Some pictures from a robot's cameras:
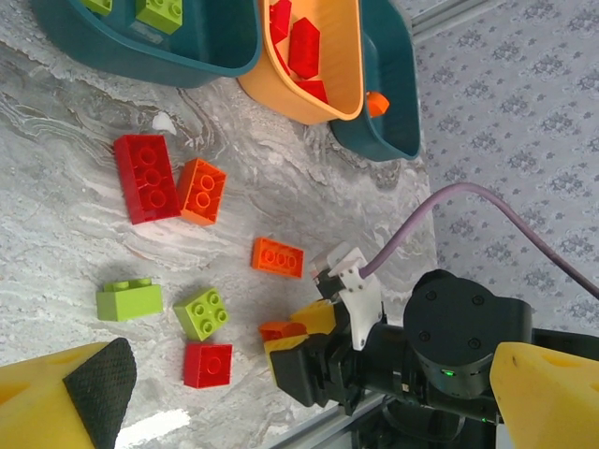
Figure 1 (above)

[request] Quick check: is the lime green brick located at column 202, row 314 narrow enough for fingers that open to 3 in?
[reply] Yes
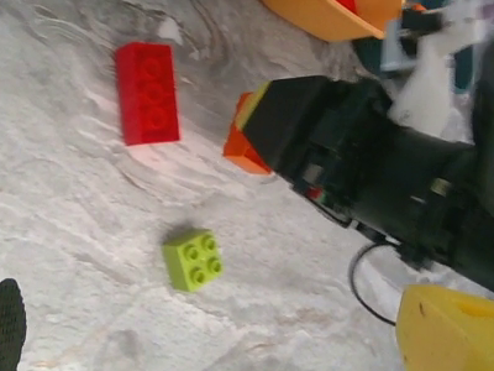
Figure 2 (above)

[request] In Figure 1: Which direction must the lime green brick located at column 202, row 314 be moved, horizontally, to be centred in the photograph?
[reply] Right
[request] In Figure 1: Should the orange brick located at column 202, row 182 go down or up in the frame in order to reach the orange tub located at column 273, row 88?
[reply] Up
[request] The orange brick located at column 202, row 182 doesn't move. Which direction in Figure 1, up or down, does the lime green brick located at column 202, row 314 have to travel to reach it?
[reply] Up
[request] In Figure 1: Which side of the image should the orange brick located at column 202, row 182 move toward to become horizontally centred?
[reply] Right
